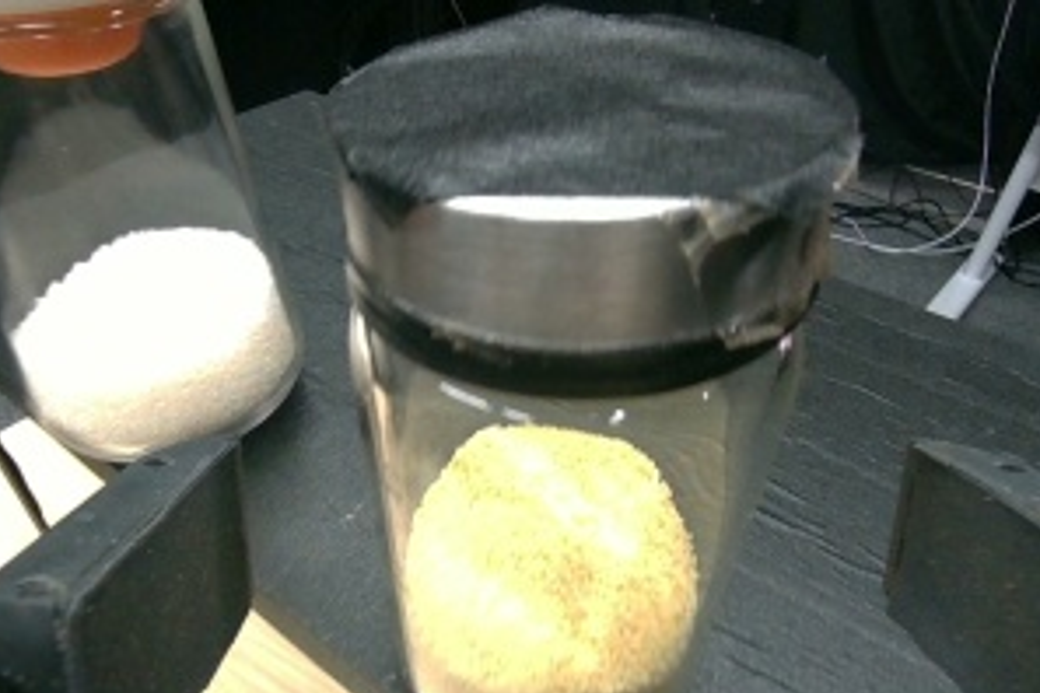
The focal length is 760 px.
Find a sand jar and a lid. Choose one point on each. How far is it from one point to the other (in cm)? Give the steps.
Sand jar: at (64, 96), depth ≈ 12.8 cm
Lid: at (600, 162), depth ≈ 6.9 cm
Offset in the image plane ≈ 8.8 cm
Depth offset = 12.8 - 6.9 = 5.9 cm
Total distance = sqrt(offset in the image plane^2 + depth offset^2) = sqrt(8.8^2 + 5.9^2) = 10.6 cm
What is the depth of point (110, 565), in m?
0.07
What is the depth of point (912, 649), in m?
0.15
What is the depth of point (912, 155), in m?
1.96
